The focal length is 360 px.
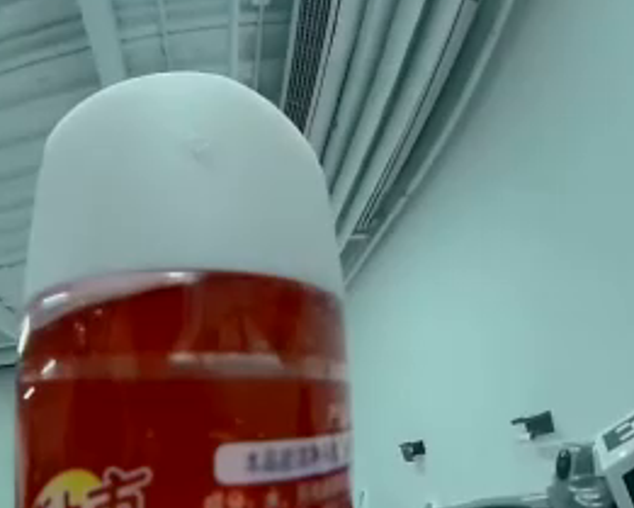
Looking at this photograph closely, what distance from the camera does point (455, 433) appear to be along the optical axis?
2.122 meters

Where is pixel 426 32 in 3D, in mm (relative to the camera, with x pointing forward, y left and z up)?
(1520, -484, 884)

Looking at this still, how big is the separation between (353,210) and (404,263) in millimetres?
514

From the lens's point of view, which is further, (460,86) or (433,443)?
(433,443)

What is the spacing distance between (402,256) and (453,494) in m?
1.532

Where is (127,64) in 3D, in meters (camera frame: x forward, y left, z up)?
(1.442, 0.754, 0.884)

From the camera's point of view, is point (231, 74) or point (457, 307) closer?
point (231, 74)

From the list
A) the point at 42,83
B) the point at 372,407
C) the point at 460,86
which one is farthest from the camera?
the point at 372,407

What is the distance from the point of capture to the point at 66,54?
1.267 meters

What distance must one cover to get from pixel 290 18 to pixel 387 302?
6.407ft

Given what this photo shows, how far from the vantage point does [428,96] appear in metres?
1.934

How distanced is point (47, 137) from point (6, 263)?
119.9cm

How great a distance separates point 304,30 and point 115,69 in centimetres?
76.9

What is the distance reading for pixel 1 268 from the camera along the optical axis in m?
1.944

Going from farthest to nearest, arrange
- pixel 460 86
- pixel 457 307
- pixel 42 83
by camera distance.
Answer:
pixel 457 307 → pixel 460 86 → pixel 42 83

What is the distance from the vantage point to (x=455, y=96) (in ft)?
6.155

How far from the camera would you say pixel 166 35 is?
1408mm

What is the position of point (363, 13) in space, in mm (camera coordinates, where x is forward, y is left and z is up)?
(1482, -240, 957)

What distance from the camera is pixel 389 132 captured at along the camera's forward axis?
194.4cm

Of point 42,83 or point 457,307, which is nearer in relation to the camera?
point 42,83

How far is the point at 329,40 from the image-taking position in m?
1.515

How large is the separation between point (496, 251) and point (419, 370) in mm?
1012

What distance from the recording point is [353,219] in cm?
247.6
